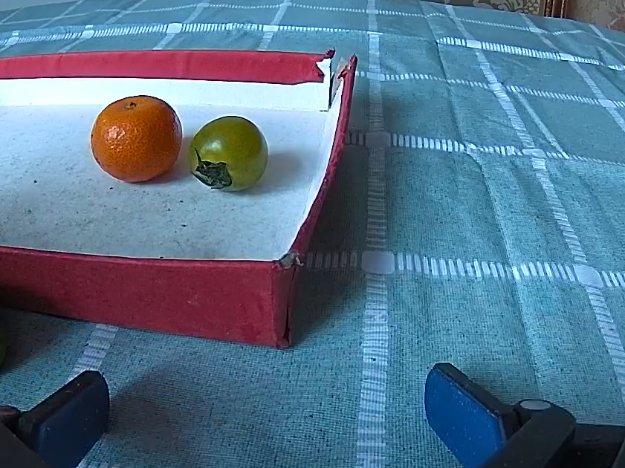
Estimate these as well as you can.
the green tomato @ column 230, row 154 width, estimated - 3.4 cm
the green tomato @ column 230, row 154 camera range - 22.9 cm
